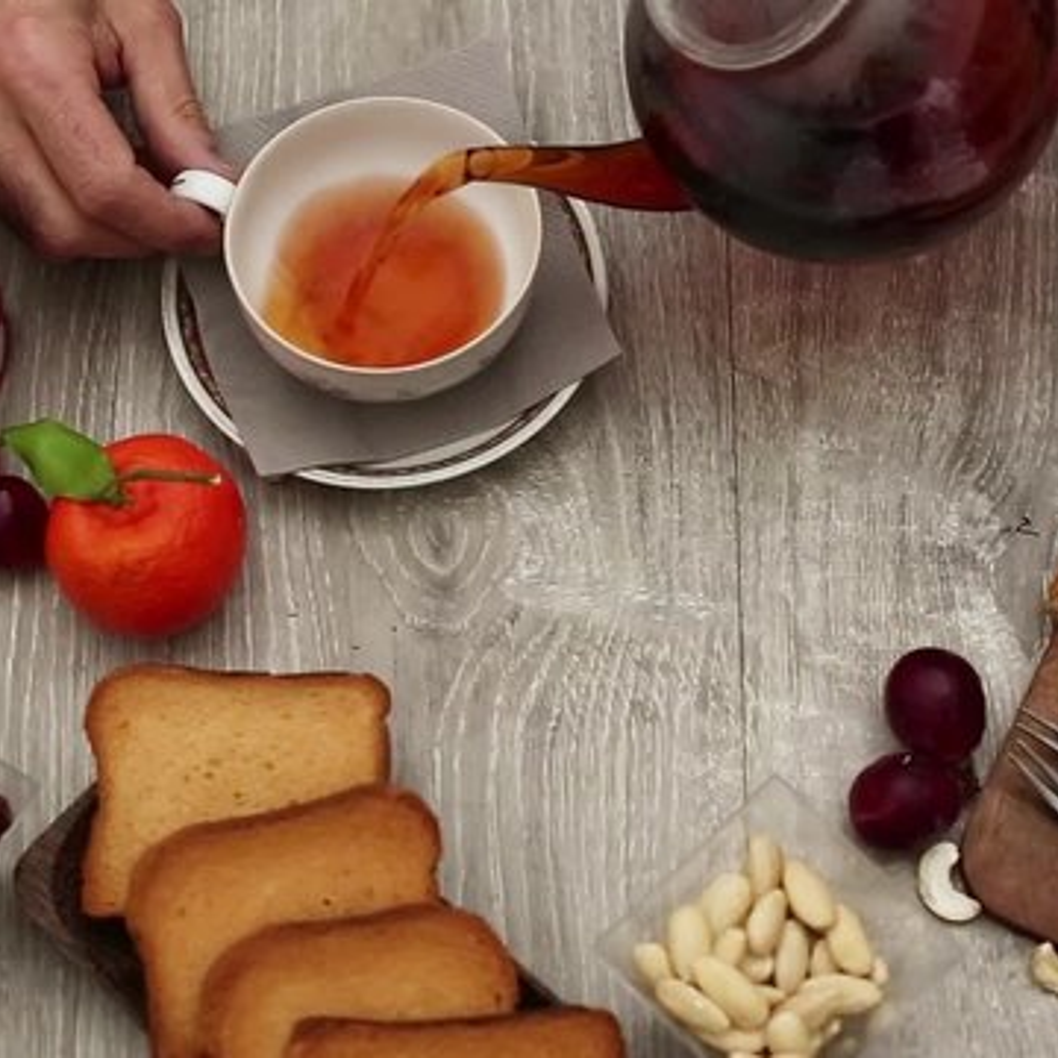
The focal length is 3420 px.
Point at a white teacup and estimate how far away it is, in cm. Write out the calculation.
Position in the image: (348, 163)
Opposite edges: (186, 171), (527, 289)
Span in the image = sqrt((527 - 186)^2 + (289 - 171)^2) = 361 px
Physical span: about 11.9 cm
Depth = focal length * physical span / span in the image = 3420 * 11.9 / 361 = 112.7 cm
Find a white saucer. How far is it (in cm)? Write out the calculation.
Position in the image: (407, 465)
Opposite edges: (183, 383), (577, 389)
Span in the image = sqrt((577 - 183)^2 + (389 - 383)^2) = 394 px
Physical span: about 12.9 cm
Depth = focal length * physical span / span in the image = 3420 * 12.9 / 394 = 112.0 cm
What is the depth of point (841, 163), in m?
0.975
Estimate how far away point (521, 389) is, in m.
1.116
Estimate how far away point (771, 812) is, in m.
1.051
